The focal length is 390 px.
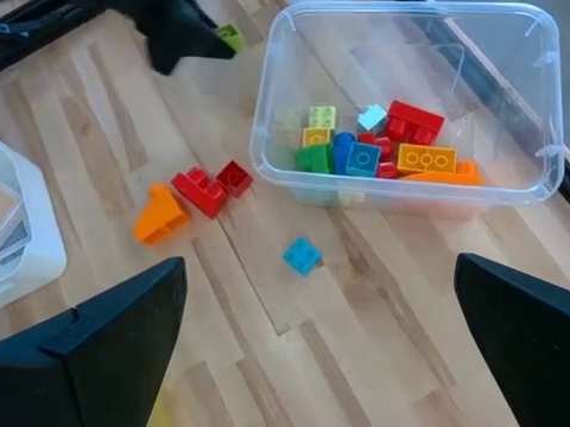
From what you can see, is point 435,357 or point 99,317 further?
point 435,357

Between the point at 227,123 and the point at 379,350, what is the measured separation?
13.45 inches

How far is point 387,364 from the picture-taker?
413 millimetres

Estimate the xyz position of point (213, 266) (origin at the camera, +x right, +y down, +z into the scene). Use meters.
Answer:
(-0.087, 0.064, 0.474)

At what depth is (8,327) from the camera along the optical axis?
496 millimetres

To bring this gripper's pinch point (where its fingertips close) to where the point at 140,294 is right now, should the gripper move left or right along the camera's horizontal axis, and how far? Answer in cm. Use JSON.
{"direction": "left", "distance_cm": 4.3}

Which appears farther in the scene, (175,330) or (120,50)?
(120,50)

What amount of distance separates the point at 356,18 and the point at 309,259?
0.254 meters

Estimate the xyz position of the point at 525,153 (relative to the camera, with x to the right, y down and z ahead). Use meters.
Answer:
(0.285, -0.071, 0.449)

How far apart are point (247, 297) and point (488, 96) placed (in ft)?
1.266

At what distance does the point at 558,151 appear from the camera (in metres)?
0.303

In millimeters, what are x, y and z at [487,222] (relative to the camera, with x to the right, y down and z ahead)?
(232, 10, 436)

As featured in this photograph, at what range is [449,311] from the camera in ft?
1.370

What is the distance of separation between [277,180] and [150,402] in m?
0.256

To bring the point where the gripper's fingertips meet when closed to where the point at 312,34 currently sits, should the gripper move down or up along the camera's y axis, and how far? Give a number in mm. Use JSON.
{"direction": "up", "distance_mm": 206}

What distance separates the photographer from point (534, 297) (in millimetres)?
76

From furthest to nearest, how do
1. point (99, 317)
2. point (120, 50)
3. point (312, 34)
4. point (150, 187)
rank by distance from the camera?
point (120, 50) → point (150, 187) → point (312, 34) → point (99, 317)

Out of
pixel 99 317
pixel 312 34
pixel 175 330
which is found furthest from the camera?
pixel 312 34

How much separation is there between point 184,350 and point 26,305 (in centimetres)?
22.4

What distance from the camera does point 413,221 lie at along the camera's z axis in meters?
0.449

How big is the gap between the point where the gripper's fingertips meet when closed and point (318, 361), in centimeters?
34.9

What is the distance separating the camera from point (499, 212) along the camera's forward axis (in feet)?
1.434

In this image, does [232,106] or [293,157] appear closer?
[293,157]

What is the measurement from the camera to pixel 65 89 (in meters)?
0.586

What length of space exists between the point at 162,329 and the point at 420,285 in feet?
1.275

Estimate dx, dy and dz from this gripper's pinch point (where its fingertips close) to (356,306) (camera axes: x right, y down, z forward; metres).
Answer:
(0.068, 0.087, 0.326)

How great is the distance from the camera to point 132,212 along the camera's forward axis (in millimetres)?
511
